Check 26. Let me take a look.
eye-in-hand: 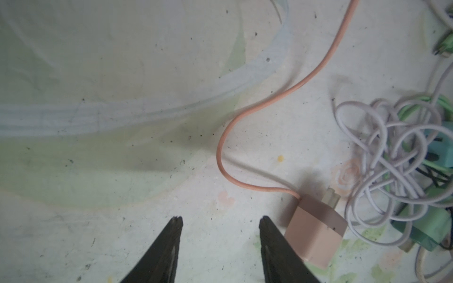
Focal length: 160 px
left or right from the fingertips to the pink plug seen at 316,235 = right
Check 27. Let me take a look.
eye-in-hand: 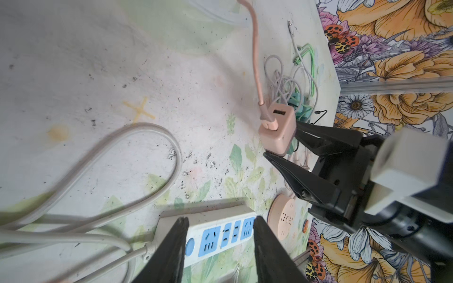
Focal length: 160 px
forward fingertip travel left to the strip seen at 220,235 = 3 in
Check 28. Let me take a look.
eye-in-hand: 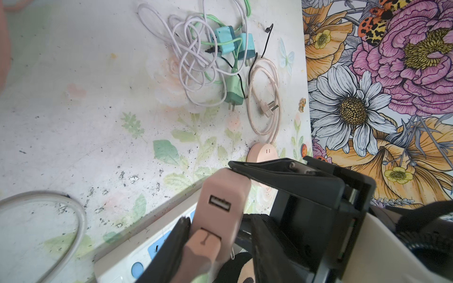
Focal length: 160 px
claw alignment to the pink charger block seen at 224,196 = 0 in to the right / 1 in up
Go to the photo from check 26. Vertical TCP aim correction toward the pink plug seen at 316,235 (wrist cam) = down
